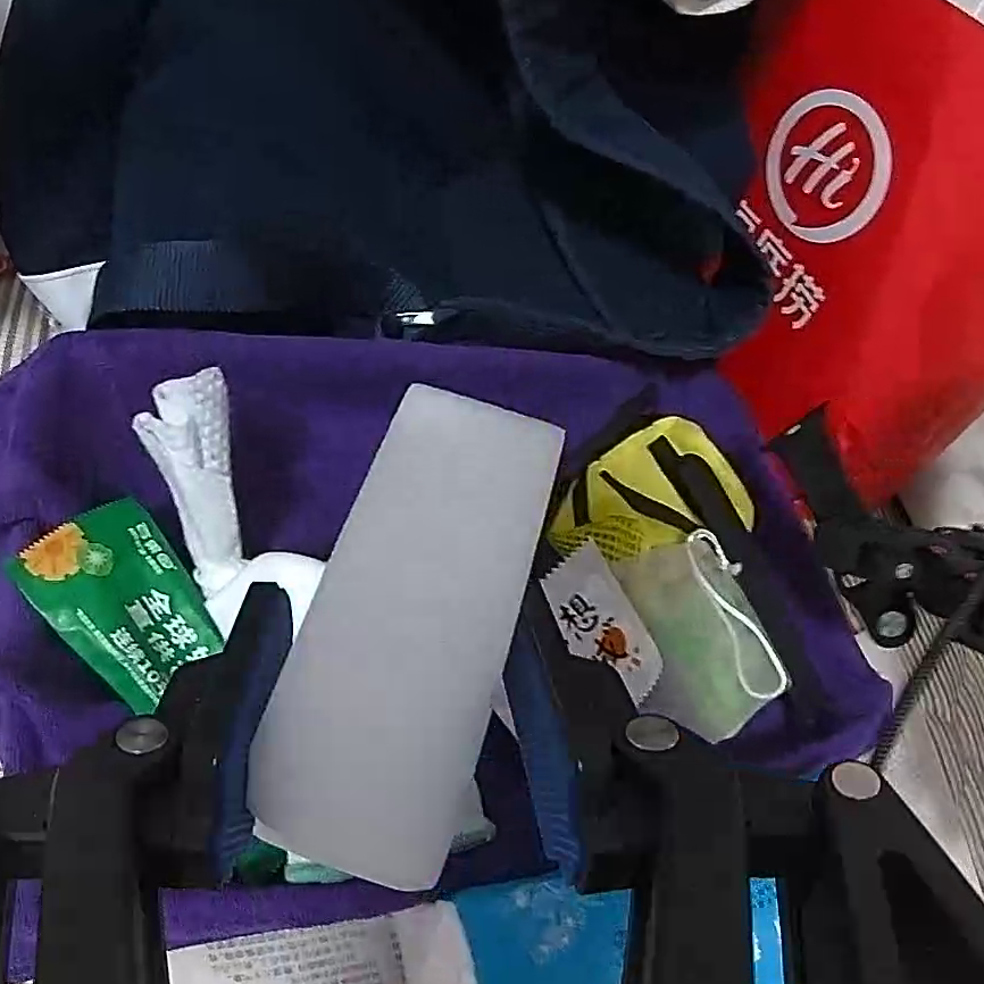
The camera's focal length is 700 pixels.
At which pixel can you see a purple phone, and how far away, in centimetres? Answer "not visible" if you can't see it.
not visible
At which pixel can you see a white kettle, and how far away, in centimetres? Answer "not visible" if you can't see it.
not visible
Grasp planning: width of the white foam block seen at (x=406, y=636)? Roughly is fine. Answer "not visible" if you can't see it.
3 centimeters
